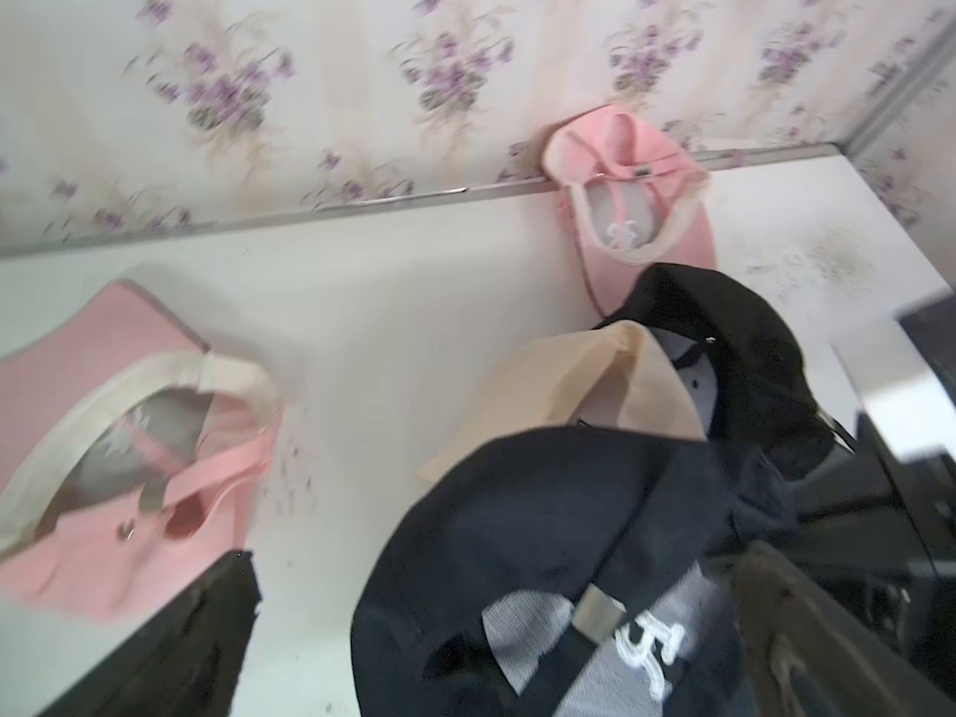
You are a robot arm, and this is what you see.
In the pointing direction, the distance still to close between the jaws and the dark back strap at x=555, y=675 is 2.0 inches.
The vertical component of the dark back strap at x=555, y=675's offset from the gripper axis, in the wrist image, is 5.2 inches down.
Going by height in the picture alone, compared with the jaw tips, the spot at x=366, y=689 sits lower.
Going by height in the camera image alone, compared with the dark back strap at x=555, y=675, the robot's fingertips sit higher.
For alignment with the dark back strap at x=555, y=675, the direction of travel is right.
